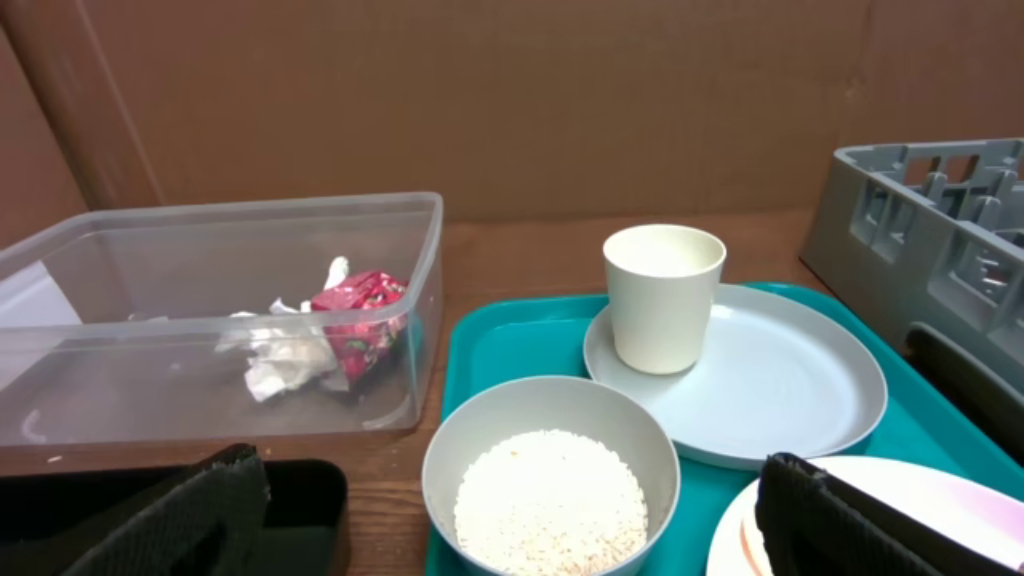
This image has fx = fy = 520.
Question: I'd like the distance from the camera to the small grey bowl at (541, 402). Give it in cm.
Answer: Depth: 30.0 cm.

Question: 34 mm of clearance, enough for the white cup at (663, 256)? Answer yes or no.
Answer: No.

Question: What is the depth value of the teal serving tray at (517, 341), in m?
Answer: The depth is 0.406 m.

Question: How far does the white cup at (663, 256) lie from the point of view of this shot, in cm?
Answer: I'd estimate 36.3 cm.

